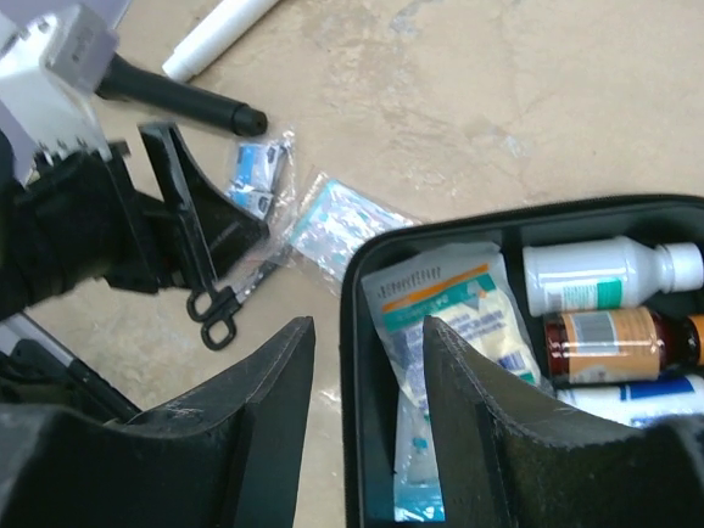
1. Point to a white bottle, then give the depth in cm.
605,275, 27.8 centimetres
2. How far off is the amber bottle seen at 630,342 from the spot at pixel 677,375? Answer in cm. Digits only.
3.9
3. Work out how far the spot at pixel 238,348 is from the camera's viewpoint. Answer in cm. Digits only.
41.5
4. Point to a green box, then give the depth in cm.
no green box in view
